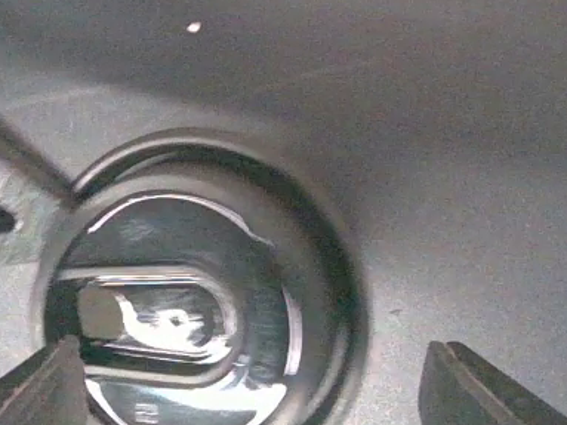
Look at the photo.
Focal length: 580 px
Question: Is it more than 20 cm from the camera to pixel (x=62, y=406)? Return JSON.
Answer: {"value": false}

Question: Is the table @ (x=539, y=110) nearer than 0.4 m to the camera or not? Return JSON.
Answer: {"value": true}

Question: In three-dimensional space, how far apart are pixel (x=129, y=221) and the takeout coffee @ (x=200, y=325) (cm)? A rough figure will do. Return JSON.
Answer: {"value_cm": 3}

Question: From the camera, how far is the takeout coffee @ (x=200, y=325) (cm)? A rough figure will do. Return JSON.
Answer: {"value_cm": 14}

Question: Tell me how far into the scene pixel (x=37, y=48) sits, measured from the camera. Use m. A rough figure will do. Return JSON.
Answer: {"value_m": 0.25}

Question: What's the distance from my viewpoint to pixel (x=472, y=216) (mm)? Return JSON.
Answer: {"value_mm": 227}

